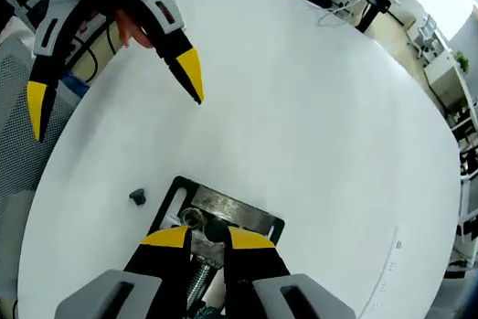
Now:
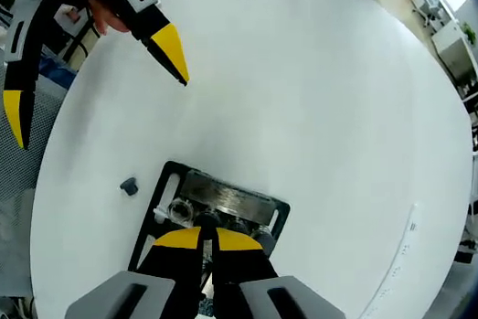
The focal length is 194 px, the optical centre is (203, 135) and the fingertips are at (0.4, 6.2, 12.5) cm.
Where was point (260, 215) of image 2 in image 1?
[262, 225]
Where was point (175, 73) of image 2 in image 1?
[192, 93]
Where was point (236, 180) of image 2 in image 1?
[238, 196]
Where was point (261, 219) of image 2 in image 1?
[262, 229]
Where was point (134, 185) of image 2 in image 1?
[142, 196]
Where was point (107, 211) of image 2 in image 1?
[111, 218]
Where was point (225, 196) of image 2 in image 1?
[231, 208]
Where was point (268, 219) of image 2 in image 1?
[267, 229]
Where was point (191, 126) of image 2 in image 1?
[199, 144]
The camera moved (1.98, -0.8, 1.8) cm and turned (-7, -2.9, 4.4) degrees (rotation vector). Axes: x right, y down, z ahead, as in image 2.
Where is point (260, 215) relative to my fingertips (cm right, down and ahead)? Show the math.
Match in image 1: (262, 225)
Lens distortion: too large to triangulate
Estimated depth ≈ 14.3 cm
Right of the camera ≈ 4.7 cm
Down from the camera ≈ 6.4 cm
From the fingertips = (right, down, depth) - fingertips = (4.7, 6.4, 14.3) - (0.4, 6.2, 12.5) = (4.3, 0.2, 1.8) cm
Would the fingertips close on that exact spot? no
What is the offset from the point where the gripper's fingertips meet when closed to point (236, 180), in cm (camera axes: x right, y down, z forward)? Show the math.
Match in image 1: (238, 196)
Lens distortion: small
Without the rotation = (238, 196) rotated by (7, 2.9, -4.4) degrees = (251, 168)
Disparity in x = 251 - 236 = 15 px
Pixels from centre = 251 - 203 = 48 px
Depth = (focal length * move right - pixels from centre * move ahead) / disparity = (194 * 1.98 - 48 * 1.8) / 15 = (384.12 - 86.4) / 15 = 297.72 / 15 = 19.8 cm
Right of the camera = (x - centre x) * depth / focal length = (236 - 203) * 19.8 / 194 = 3.4 cm
Down from the camera = (y - centre y) * depth / focal length = (180 - 135) * 19.8 / 194 = 4.6 cm
From the fingertips = (right, down, depth) - fingertips = (3.4, 4.6, 19.8) - (0.4, 6.2, 12.5) = (3.0, -1.6, 7.3) cm
Would the fingertips close on that exact spot? no
